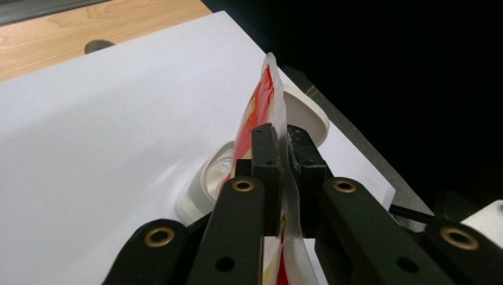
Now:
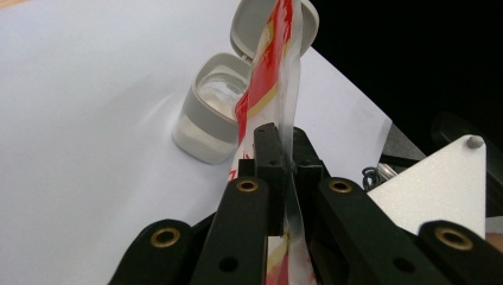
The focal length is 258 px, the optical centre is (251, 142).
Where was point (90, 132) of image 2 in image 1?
[96, 202]
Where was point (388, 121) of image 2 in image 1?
[391, 191]
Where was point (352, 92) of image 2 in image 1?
[358, 158]
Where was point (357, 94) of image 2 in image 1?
[362, 161]
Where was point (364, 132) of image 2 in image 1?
hidden
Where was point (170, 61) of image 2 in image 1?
[182, 126]
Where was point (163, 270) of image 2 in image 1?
on the gripper
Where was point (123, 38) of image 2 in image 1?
[140, 102]
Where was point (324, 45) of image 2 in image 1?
[333, 92]
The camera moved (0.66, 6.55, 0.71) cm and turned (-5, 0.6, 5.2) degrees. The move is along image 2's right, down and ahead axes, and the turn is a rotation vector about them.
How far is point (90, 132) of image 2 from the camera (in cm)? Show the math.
Match in image 1: (96, 202)
Lens distortion: small
Without the rotation = (96, 202) rotated by (5, -0.6, -5.2) degrees = (100, 193)
Shift in y = 193 - 132 = 61 px
Pixels from centre = 193 - 142 = 51 px
Depth = (focal length × move down - pixels from centre × move ahead) / shift = (258 × 6.55 - 51 × 0.71) / 61 = (1689.9 - 36.21) / 61 = 1653.69 / 61 = 27.1 cm
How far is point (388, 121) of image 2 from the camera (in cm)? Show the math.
Match in image 1: (391, 191)
Lens distortion: small
Without the rotation = (391, 191) rotated by (5, -0.6, -5.2) degrees = (389, 155)
Shift in y = 155 - 121 = 34 px
Pixels from centre = 155 - 142 = 13 px
Depth = (focal length × move down - pixels from centre × move ahead) / shift = (258 × 6.55 - 13 × 0.71) / 34 = (1689.9 - 9.23) / 34 = 1680.67 / 34 = 49.4 cm
